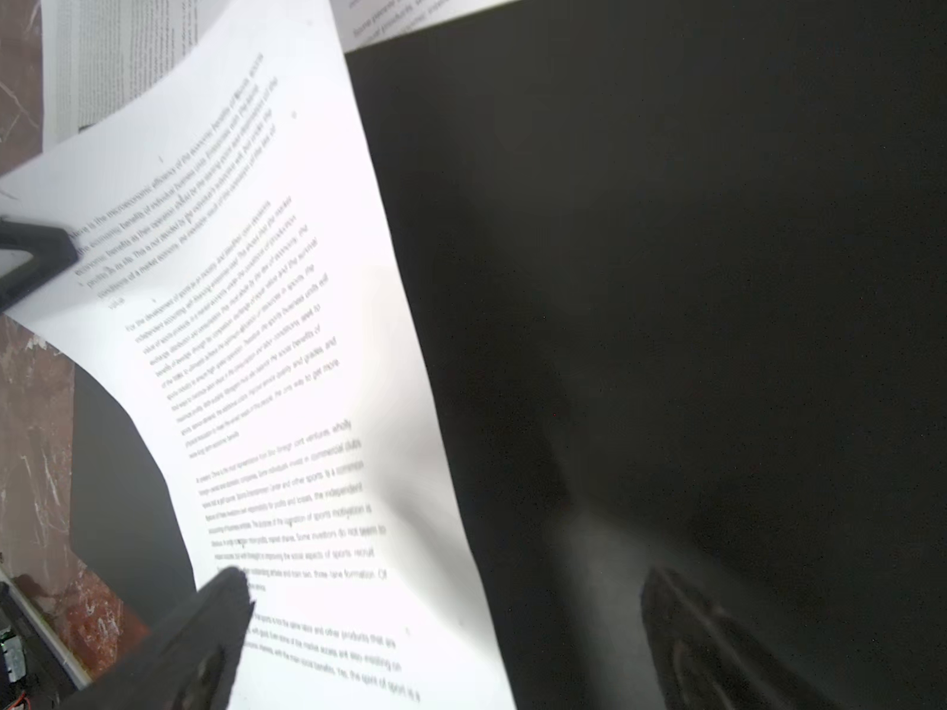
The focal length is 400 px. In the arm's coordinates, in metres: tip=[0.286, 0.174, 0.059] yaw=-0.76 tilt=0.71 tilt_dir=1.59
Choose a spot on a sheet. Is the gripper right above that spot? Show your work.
Sheet: pixel (229, 306)
Spot straight below the gripper: (510, 519)
Error right in the picture ≈ -0.111 m
Error up in the picture ≈ 0.072 m
Picture right, in the arm's axes = (cos(yaw), sin(yaw)) = (cos(-0.76), sin(-0.76)) = (0.725, -0.689)
Picture up, in the arm's axes = (-sin(yaw), cos(yaw)) = (0.689, 0.725)
Move = error right * picture right + error up * picture up = -0.111 * (0.725, -0.689) + 0.072 * (0.689, 0.725) = (-0.031, 0.129) m
Target = tip + move = (0.286, 0.174) + (-0.031, 0.129) = (0.255, 0.303) m
Length of the move = sqrt((-0.031)^2 + 0.129^2) = 0.133 m
Lined up (within 0.02 m)? 0.133 >= 0.02, so no
